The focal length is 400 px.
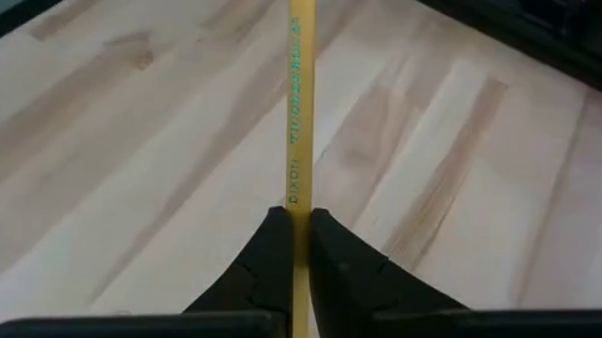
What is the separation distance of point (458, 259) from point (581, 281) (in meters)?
0.073

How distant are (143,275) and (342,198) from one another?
0.397 ft

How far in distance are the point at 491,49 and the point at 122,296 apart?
32.8 cm

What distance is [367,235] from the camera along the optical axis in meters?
0.238

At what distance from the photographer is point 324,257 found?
0.276ft

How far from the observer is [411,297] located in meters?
0.065

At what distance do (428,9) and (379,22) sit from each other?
0.172 ft

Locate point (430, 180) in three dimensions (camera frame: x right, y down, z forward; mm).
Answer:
(82, 7, 265)

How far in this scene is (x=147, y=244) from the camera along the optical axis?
21.4 centimetres

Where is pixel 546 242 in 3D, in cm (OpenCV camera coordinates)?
(14.8, 4.4, 25.6)

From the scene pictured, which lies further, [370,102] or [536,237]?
[370,102]

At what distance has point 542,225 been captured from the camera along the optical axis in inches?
10.29

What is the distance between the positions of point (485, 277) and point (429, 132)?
3.94 inches

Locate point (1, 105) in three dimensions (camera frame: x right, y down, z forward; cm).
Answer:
(-19.2, -4.1, 24.1)

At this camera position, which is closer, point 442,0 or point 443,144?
point 443,144

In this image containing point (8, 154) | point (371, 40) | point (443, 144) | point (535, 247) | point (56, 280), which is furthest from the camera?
point (371, 40)

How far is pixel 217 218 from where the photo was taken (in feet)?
0.749

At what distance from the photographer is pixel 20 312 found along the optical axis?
18.7 centimetres

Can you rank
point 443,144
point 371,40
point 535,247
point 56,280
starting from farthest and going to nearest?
point 371,40 > point 443,144 > point 535,247 > point 56,280

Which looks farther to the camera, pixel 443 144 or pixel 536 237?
pixel 443 144

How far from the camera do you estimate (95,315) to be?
192 mm

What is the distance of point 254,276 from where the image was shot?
0.068m
